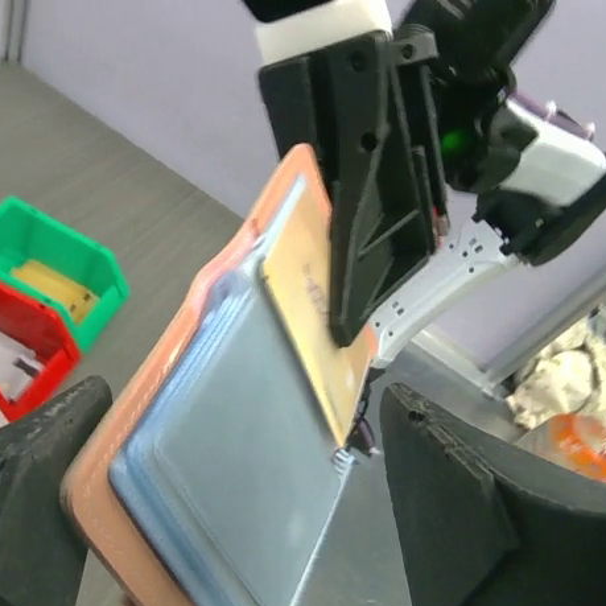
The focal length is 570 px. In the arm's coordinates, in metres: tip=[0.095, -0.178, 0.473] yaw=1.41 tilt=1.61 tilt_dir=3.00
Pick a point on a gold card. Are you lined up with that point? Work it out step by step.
Gold card: pixel (297, 260)
Where the gripper would land if it went straight down: (235, 402)
Error right in the image ≈ 0.018 m
Error up in the image ≈ 0.057 m
Image right, in the arm's axes = (cos(yaw), sin(yaw)) = (cos(1.41), sin(1.41)) = (0.160, 0.987)
Image up, in the arm's axes = (-sin(yaw), cos(yaw)) = (-0.987, 0.160)
Move = error right · image right + error up · image up = 0.018 · (0.160, 0.987) + 0.057 · (-0.987, 0.160) = (-0.053, 0.027) m
Target = tip + move = (0.095, -0.178) + (-0.053, 0.027) = (0.042, -0.151) m
Distance to move = √((-0.053)² + 0.027²) = 0.059 m
Lined up (within 0.02 m)? 0.059 ≥ 0.02, so no
